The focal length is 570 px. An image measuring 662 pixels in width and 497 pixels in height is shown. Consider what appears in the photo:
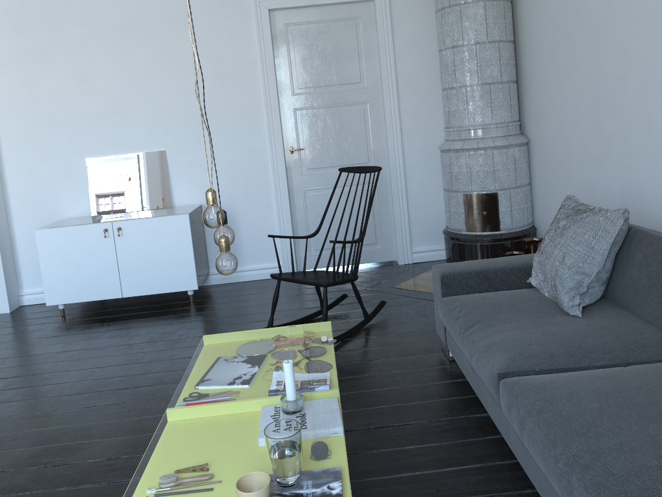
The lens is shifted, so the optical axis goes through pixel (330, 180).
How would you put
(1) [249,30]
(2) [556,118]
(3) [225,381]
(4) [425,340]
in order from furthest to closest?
(3) [225,381], (1) [249,30], (2) [556,118], (4) [425,340]

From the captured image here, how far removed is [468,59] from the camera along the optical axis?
14.5 feet

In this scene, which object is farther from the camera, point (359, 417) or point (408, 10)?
point (408, 10)

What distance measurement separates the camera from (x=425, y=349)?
322cm

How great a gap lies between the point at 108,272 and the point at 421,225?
2.67 metres

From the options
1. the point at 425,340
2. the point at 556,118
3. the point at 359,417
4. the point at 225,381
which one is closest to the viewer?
the point at 359,417

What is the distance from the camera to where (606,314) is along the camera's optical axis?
8.06 feet

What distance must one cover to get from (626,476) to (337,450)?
9519 mm

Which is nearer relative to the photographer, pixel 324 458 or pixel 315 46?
pixel 315 46

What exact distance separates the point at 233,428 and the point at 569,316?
7769mm

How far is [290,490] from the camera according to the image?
31.2 ft

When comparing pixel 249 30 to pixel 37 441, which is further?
pixel 249 30

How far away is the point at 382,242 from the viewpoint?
5202mm

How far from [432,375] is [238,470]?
7.44 m

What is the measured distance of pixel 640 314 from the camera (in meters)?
2.41

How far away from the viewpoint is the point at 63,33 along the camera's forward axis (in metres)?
4.86

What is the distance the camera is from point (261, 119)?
16.4 feet

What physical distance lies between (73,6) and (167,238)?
216 centimetres

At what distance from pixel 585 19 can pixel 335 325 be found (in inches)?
98.1

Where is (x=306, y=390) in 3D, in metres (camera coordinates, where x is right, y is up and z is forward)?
(-0.43, -3.61, 9.79)

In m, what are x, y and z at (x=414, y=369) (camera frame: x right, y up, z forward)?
(0.44, -0.99, 2.99)

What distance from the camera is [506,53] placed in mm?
4436

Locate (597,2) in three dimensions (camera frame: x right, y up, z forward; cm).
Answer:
(156, 104, 334)
